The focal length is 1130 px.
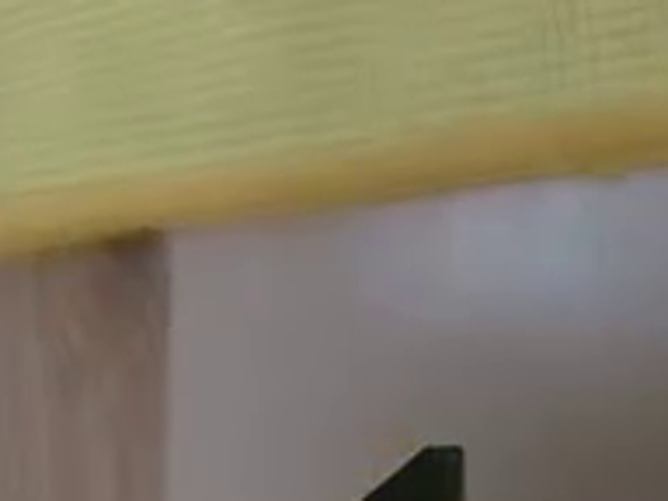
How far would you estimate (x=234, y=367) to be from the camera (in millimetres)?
131

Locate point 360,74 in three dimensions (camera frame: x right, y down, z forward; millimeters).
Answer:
(3, -19, 121)

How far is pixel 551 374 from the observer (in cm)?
11.5

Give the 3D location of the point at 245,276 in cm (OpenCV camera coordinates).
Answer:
(-1.0, 0.3, 13.1)

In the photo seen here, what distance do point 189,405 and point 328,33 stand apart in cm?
4.6

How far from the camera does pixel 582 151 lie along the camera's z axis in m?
0.11

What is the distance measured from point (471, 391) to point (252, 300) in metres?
0.03

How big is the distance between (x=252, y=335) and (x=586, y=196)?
0.04 meters

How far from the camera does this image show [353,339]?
125 mm

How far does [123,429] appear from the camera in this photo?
138 millimetres

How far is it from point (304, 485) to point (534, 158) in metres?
0.04

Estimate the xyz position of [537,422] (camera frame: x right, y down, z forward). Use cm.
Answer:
(2.1, 1.8, 11.5)

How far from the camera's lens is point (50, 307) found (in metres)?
0.14

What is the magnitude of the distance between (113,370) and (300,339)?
26 millimetres

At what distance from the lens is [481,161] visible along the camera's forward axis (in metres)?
0.12

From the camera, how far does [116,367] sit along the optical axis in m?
0.14

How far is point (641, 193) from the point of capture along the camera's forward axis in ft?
0.36
